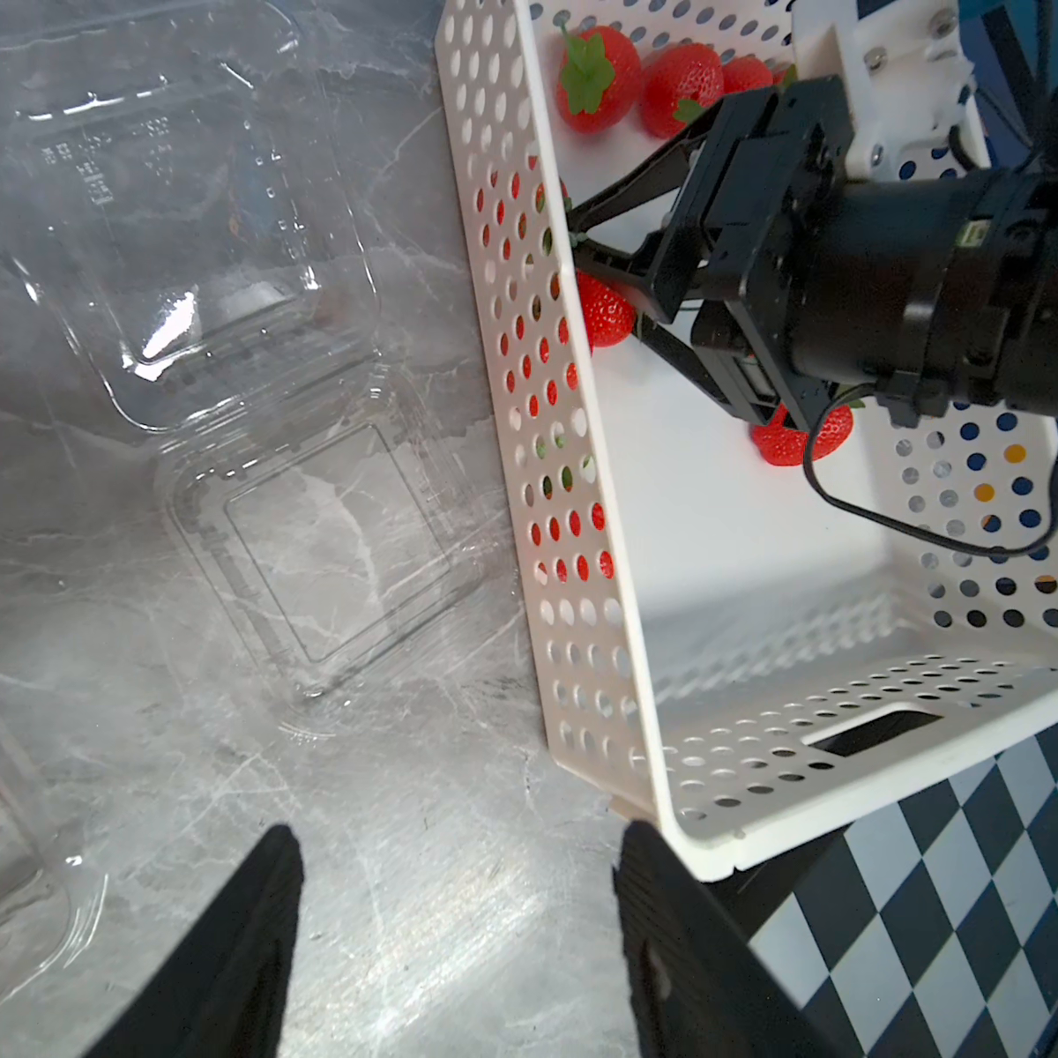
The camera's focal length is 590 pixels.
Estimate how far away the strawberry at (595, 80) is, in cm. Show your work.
Actual span ≈ 3.9 cm
Opposite edges: (559, 80), (642, 80)
Span in pixels = 642 - 559 = 83 px
Depth = focal length · actual span / span in pixels = 590 · 3.9 / 83 = 27.7 cm
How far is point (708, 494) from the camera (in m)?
0.299
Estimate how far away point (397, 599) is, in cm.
23.4
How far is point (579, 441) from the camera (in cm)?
19.5
